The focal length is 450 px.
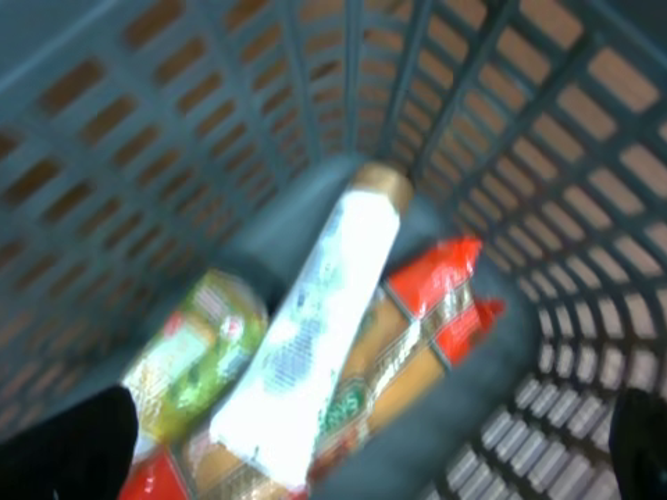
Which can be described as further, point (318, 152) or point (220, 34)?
point (318, 152)

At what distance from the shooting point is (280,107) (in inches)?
10.14

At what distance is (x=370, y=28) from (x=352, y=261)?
141 mm

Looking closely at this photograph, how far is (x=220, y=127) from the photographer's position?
0.233m

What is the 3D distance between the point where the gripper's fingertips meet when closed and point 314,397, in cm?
19.7

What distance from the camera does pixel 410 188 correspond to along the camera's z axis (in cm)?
33.0

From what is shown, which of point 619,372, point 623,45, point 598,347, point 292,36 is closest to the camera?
point 623,45

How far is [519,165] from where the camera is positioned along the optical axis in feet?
0.754

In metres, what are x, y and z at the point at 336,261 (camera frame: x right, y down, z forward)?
(0.003, 0.008, 0.302)

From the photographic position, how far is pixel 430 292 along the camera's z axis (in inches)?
11.67

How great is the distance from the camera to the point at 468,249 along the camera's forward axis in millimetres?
296

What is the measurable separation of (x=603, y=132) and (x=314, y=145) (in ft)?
0.638

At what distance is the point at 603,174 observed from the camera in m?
0.189

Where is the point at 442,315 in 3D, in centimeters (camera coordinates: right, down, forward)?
(7.2, 4.4, 29.5)

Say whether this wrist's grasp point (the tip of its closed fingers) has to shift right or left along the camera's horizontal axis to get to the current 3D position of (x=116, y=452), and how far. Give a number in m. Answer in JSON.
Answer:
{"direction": "left", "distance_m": 0.048}

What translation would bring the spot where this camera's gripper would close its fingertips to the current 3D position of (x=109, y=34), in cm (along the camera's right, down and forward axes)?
(-8.0, -10.5, 5.9)

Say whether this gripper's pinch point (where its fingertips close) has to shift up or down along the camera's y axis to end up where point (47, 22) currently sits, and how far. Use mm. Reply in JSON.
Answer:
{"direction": "up", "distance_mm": 101}

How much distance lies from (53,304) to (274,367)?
5.02 inches

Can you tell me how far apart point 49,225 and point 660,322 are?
0.285m

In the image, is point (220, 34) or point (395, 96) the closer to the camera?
point (220, 34)

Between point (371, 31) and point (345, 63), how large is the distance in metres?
0.027

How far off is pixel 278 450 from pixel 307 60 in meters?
0.227

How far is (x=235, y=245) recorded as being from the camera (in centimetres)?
34.7

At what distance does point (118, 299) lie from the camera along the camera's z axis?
11.23 inches

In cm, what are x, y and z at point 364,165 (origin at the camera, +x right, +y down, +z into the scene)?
(2.3, -6.1, 32.6)

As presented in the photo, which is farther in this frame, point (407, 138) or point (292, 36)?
point (407, 138)

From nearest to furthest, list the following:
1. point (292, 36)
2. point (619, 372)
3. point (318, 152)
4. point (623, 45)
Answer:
point (623, 45), point (292, 36), point (619, 372), point (318, 152)
